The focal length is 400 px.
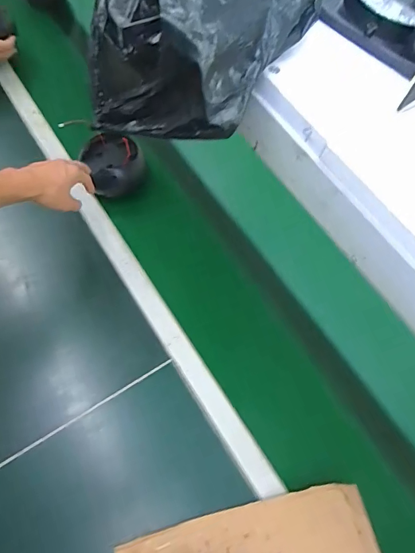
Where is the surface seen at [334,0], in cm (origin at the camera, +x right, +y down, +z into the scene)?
(10.7, -23.2, 32.9)

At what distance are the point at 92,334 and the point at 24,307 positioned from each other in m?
0.130

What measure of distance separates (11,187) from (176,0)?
1.111 ft

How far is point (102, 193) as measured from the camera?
0.774 m

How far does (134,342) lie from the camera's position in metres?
0.676

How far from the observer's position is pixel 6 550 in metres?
0.538

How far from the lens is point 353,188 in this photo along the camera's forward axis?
249 mm

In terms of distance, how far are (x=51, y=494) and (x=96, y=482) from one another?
63 mm

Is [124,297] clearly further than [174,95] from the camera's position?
Yes

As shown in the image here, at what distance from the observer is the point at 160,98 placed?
0.922 feet

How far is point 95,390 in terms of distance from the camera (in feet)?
2.074

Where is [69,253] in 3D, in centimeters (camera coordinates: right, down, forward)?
(-24.9, -4.1, 70.0)

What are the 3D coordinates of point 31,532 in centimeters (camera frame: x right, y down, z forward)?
(-24.3, 35.3, 55.0)

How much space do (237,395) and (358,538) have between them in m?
0.318

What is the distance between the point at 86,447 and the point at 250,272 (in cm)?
43.6

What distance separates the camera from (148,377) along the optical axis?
648mm

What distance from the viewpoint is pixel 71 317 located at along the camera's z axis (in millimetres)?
689

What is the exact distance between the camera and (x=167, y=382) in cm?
64.6

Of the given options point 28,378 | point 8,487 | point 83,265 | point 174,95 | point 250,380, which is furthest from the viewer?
point 250,380

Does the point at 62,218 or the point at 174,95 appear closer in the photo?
the point at 174,95

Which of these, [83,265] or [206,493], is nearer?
[206,493]

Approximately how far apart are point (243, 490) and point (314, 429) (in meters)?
0.241

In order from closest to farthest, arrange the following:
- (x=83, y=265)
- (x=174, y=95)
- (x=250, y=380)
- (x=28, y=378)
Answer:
(x=174, y=95)
(x=28, y=378)
(x=83, y=265)
(x=250, y=380)
